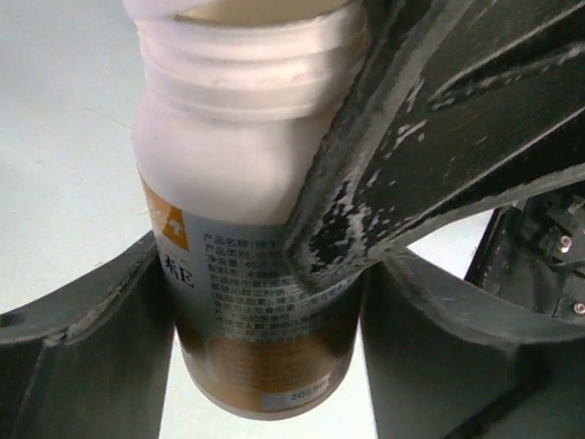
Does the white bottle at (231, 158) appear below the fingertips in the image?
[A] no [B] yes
A
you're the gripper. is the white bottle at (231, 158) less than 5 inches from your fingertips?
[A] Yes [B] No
A
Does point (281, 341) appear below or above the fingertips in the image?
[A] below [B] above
A
